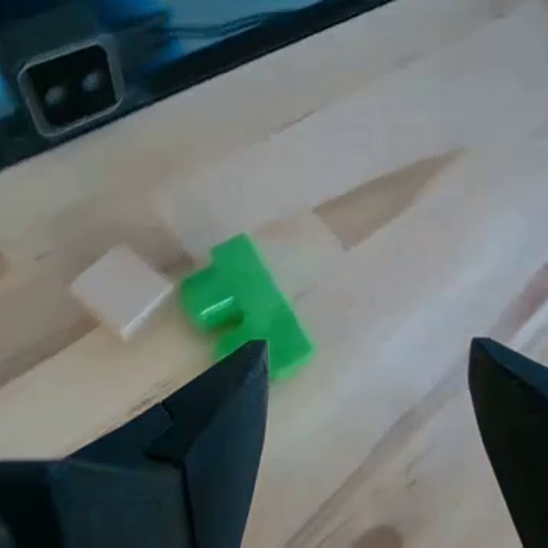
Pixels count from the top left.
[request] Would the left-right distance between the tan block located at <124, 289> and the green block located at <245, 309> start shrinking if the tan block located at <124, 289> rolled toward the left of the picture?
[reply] no
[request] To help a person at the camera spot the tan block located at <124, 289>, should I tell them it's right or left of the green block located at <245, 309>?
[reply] left
